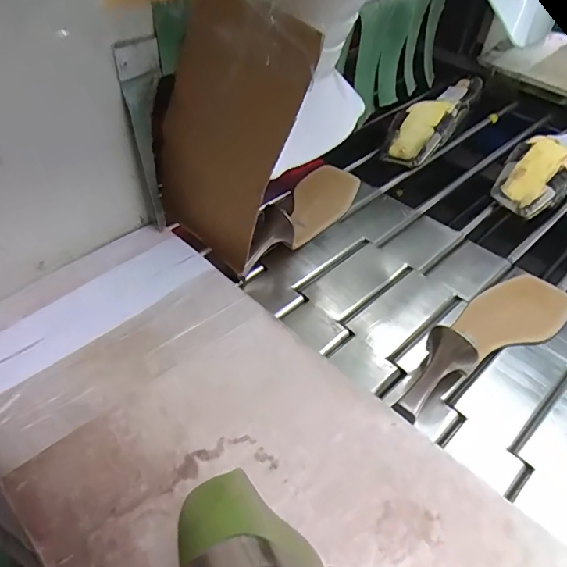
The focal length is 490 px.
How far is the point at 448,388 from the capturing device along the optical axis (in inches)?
18.59

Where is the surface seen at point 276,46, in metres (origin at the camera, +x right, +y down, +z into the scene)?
(-0.006, -0.187, 0.381)

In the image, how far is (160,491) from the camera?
336 millimetres

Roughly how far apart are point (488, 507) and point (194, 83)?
1.330ft

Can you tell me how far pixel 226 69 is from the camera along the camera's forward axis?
398 millimetres

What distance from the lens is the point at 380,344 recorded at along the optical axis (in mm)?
500

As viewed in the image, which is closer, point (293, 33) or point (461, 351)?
point (293, 33)

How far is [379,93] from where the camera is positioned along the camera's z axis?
710 mm

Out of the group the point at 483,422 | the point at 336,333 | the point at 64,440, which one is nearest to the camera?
the point at 64,440

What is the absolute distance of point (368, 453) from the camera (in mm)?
368

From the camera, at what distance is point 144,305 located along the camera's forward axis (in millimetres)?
450

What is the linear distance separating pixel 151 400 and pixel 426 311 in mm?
306

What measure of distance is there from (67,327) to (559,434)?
44.8cm

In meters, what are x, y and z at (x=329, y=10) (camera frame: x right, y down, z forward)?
(0.038, -0.222, 0.394)

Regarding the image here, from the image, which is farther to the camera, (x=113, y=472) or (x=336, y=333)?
(x=336, y=333)

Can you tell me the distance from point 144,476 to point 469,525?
0.225m

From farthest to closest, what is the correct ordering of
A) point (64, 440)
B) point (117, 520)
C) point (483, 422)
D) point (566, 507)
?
1. point (483, 422)
2. point (566, 507)
3. point (64, 440)
4. point (117, 520)

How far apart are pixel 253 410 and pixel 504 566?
0.195 metres

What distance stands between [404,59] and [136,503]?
2.178 feet

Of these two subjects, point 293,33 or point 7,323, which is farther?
point 7,323

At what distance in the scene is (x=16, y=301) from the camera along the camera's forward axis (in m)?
0.441

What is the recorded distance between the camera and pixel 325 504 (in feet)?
1.118

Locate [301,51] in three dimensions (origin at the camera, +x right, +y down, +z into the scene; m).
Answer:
(0.014, -0.183, 0.382)
